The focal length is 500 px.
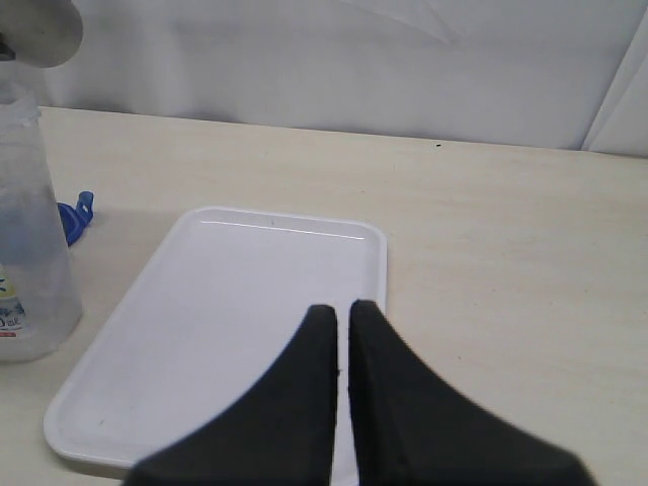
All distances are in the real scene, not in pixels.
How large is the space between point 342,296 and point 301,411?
357 mm

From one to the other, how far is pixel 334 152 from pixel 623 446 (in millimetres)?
449

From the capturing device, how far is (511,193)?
1.924ft

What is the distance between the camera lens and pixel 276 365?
3.38 inches

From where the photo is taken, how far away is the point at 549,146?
68.6 centimetres

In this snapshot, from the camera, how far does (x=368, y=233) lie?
1.596 feet

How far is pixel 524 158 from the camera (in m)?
0.668

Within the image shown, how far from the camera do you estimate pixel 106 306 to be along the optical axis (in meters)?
0.404

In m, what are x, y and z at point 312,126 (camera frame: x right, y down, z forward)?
(-0.015, -0.139, 0.713)

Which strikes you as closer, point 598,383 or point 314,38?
point 598,383

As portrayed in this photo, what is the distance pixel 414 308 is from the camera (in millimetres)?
417

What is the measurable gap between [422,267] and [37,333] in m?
0.314

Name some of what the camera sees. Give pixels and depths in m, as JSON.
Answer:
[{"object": "container", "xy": [30, 244], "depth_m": 0.317}, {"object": "tray", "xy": [234, 305], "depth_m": 0.408}]

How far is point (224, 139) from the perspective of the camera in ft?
2.229

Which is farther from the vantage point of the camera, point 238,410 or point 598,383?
point 598,383

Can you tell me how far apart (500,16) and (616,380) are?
0.420 meters

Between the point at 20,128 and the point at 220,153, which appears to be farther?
the point at 220,153

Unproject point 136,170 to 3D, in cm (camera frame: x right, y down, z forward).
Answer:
(-22.1, -6.3, 59.3)
